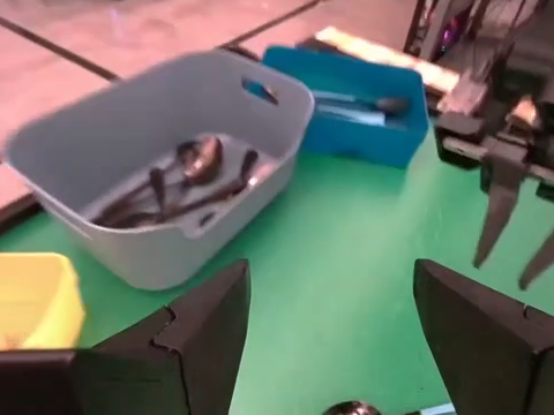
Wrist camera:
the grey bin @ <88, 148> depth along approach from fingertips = 28 cm
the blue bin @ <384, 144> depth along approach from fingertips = 40 cm
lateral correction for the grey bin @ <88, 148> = left
